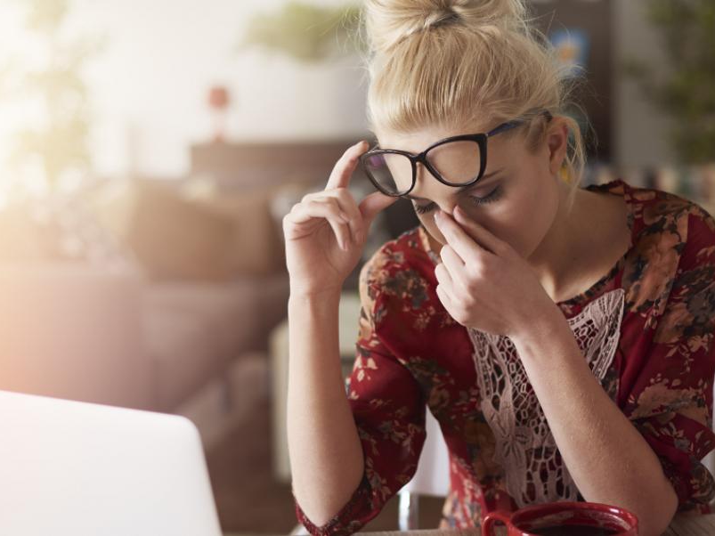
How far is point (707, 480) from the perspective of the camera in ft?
3.25

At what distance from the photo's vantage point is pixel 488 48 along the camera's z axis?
1033mm

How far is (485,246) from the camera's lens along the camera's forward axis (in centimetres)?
97

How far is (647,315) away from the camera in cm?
110

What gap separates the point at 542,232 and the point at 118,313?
1.58 metres

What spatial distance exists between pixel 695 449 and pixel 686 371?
3.5 inches

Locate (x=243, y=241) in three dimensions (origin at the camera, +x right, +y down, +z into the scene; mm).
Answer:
(-511, -118, 4352)

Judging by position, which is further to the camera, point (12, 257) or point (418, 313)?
point (12, 257)

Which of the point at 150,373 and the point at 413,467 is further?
the point at 150,373

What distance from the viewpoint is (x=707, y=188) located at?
441 cm

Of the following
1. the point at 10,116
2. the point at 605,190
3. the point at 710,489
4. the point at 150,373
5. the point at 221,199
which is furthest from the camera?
the point at 10,116

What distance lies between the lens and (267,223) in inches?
172

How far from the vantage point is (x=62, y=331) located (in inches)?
92.2

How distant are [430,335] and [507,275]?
0.27 metres

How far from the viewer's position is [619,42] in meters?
6.33

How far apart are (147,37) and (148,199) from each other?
3243mm

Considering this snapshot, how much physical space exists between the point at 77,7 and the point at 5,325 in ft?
16.4

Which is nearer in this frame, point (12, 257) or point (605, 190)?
point (605, 190)

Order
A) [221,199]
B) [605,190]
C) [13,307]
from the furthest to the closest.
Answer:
1. [221,199]
2. [13,307]
3. [605,190]

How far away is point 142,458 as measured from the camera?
69cm

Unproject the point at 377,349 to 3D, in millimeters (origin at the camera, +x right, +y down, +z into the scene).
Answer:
(24, 98, 1161)

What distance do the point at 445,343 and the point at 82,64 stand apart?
17.0 ft

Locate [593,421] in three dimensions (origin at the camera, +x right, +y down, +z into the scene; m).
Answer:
(0.23, 0.15, 0.92)
